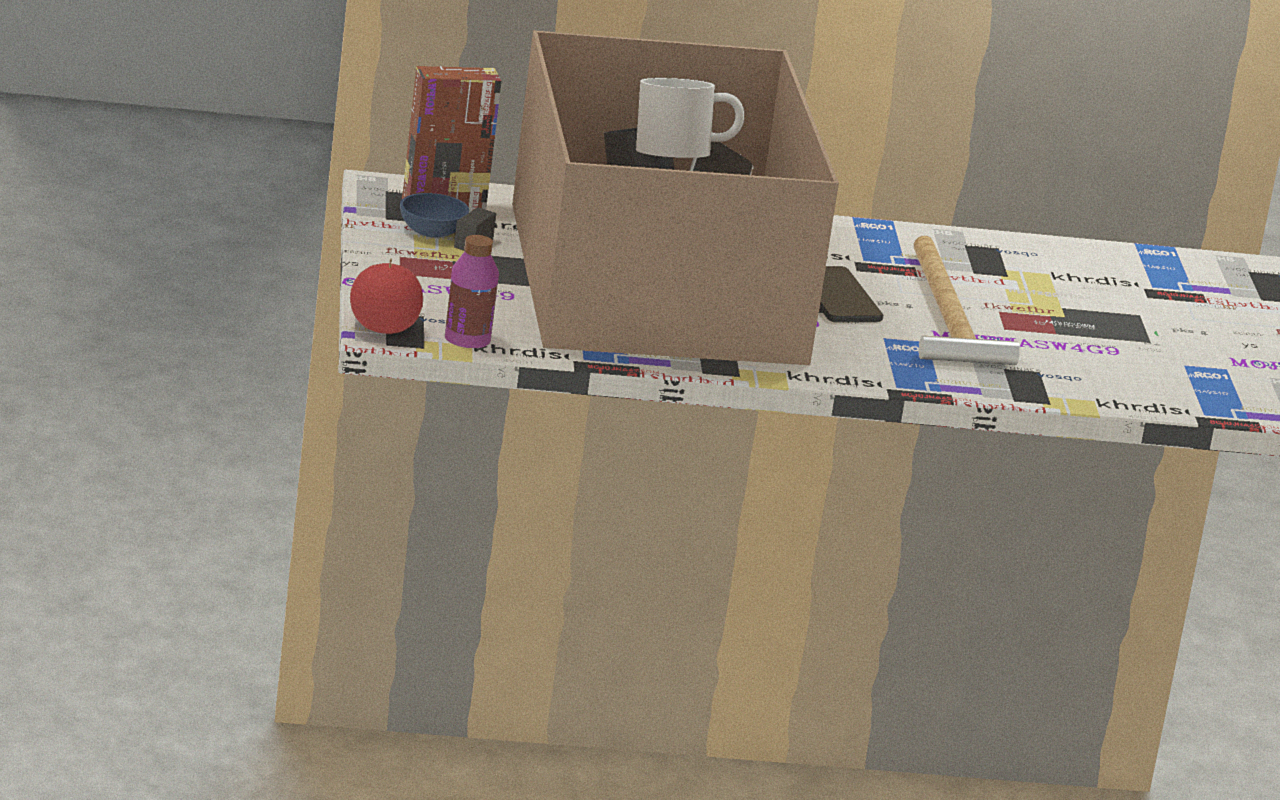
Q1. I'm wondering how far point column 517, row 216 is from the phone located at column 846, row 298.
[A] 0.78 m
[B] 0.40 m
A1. [B]

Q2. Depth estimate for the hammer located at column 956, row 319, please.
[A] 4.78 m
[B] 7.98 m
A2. [A]

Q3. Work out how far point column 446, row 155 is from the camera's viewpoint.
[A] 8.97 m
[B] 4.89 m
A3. [B]

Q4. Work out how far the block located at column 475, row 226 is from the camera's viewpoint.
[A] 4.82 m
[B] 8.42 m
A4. [A]

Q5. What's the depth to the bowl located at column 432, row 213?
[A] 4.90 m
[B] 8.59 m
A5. [A]

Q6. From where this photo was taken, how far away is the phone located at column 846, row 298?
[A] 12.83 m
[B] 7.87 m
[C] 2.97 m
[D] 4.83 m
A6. [D]

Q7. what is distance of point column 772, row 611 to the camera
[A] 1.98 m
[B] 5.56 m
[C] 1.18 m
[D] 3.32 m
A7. [B]

